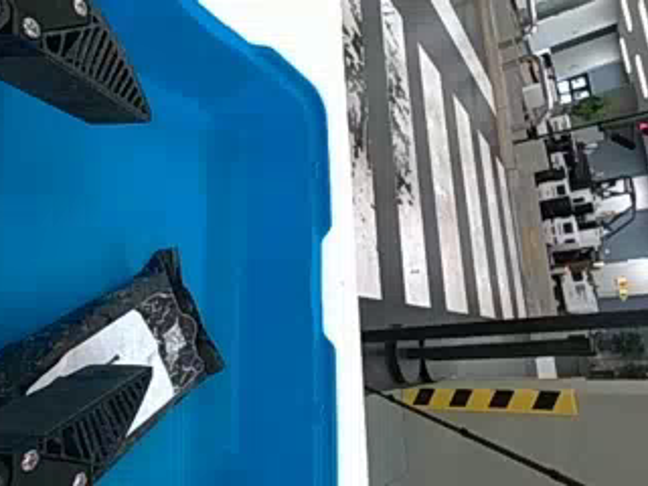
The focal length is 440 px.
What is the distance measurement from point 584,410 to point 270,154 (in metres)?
2.09

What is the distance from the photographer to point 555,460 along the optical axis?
1922mm

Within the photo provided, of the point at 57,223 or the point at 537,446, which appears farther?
the point at 537,446

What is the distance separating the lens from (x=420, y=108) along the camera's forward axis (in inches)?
134.27

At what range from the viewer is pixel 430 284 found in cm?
299.2

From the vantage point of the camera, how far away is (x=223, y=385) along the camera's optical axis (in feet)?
1.05

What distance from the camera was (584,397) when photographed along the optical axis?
192.0cm

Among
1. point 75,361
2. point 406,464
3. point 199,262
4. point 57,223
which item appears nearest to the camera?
point 75,361

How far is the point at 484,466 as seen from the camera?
2.07 metres

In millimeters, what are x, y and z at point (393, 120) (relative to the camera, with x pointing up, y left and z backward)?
(807, -456, -2903)

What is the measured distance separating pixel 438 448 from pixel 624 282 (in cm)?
853.5

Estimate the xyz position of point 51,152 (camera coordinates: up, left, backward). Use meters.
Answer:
(0.050, 0.152, -0.238)

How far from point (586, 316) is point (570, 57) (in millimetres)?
8590

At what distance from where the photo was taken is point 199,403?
0.30 m

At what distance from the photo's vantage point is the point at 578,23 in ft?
26.25

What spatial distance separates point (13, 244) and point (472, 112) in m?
5.40

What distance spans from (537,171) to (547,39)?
2.70m

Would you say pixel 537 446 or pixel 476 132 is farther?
pixel 476 132

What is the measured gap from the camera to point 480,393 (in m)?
2.16

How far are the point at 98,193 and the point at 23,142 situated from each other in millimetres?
47

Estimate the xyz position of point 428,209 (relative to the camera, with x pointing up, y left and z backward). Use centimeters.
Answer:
(24.2, -74.9, -320.1)

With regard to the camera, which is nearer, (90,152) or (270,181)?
(90,152)

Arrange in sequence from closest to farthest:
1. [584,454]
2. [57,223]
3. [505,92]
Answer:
[57,223]
[584,454]
[505,92]
